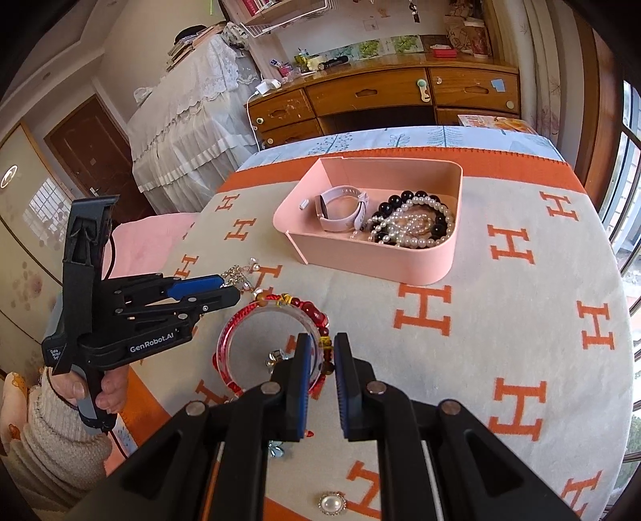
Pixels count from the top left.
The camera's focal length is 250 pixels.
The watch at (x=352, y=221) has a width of five centimetres.
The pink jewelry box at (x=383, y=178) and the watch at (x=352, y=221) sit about seven centimetres from each other.
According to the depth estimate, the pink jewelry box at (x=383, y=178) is twenty-seven centimetres from the camera.
